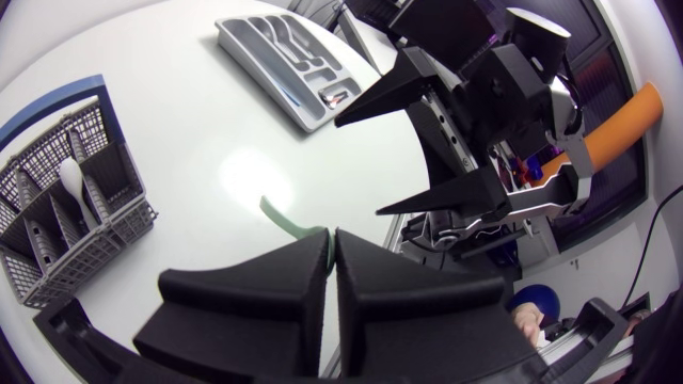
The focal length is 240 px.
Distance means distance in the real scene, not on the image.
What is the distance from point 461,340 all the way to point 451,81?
1970mm

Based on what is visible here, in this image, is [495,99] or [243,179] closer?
[495,99]

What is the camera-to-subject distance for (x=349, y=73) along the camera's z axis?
650mm

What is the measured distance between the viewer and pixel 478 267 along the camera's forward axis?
76.71 inches

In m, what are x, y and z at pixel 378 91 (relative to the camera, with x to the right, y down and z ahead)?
(0.035, -0.062, 0.172)

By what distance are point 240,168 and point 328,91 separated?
1.081ft

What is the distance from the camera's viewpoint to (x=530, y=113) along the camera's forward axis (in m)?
0.12

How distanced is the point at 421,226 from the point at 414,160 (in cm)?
31.2

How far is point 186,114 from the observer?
0.36 metres

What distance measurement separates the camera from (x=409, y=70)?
167mm

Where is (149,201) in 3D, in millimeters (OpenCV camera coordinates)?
(-257, 38, 272)

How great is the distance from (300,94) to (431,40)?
39.51 inches

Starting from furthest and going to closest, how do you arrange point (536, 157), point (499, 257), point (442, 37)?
point (499, 257) → point (536, 157) → point (442, 37)

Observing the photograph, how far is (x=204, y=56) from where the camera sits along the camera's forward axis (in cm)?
44.2

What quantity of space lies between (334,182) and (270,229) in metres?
0.17

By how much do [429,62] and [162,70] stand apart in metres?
0.47

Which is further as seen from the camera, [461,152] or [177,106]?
[177,106]

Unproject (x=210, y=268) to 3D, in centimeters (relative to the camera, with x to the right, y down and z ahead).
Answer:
(-16.5, 12.9, 28.4)

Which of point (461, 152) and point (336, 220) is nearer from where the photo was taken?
point (461, 152)

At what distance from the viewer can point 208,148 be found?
0.36m

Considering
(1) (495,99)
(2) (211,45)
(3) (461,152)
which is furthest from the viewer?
(2) (211,45)

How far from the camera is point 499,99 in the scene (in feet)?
0.42

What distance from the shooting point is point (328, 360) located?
29.8cm
